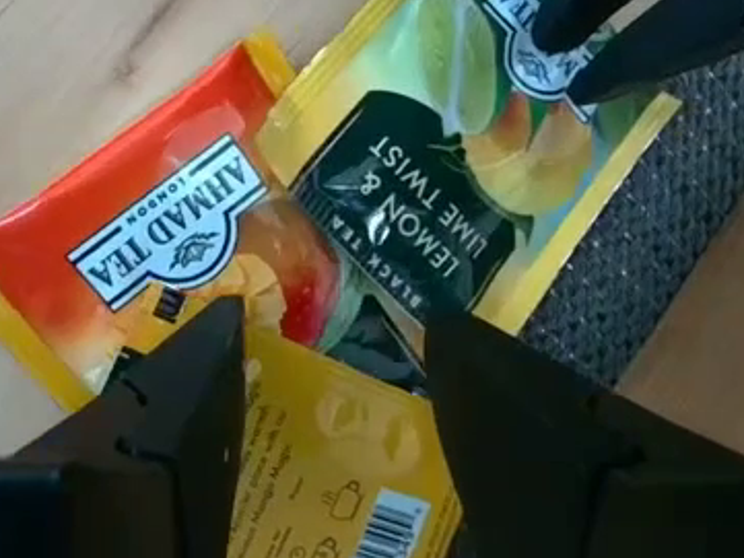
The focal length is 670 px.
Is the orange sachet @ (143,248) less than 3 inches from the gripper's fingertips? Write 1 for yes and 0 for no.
1
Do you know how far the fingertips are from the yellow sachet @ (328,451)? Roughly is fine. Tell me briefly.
Distance from the fingertips to the yellow sachet @ (328,451): 1 inch.
